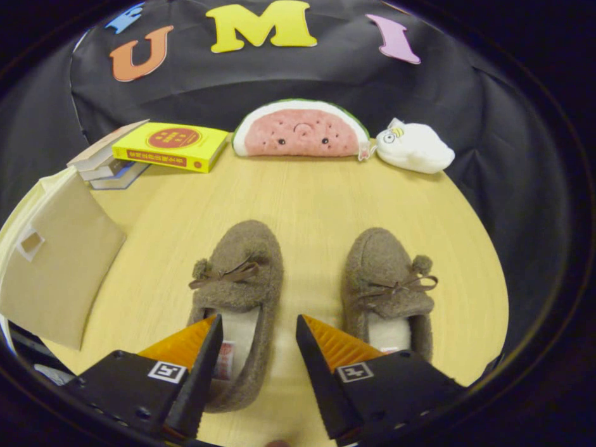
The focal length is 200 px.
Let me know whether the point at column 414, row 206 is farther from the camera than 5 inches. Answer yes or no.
yes
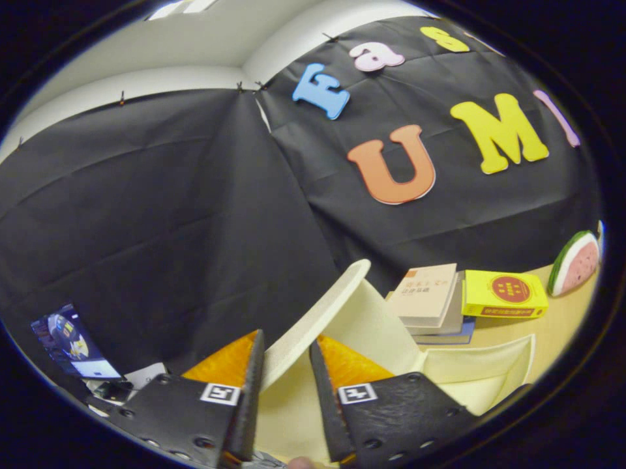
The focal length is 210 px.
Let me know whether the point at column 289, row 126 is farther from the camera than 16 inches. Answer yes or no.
yes
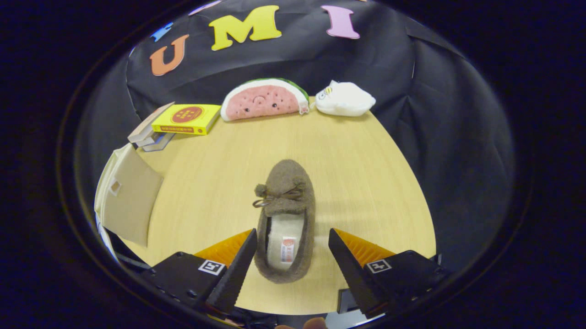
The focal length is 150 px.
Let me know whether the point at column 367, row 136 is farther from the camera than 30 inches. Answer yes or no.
no
